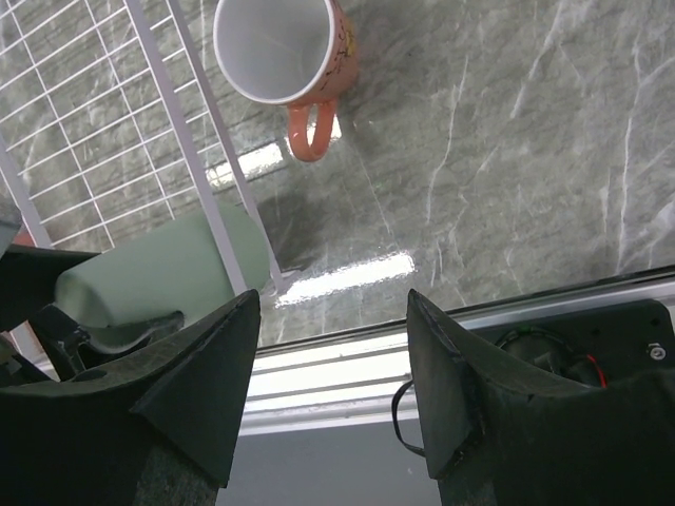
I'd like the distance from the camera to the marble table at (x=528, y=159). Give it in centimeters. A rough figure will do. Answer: 31cm
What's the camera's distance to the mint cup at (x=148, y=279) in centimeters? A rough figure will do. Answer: 26cm
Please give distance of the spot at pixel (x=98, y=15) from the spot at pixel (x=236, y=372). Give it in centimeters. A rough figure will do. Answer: 44cm
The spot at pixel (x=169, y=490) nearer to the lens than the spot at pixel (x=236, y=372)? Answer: yes
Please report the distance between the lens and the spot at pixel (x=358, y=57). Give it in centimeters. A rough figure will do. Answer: 34cm
